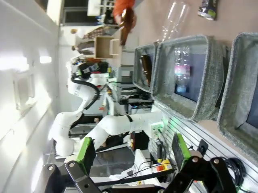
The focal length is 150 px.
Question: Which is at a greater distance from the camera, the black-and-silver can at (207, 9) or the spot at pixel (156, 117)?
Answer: the spot at pixel (156, 117)

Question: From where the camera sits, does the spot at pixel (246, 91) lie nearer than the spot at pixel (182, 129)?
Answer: yes

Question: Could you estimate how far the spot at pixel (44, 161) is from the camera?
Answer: 2.761 m

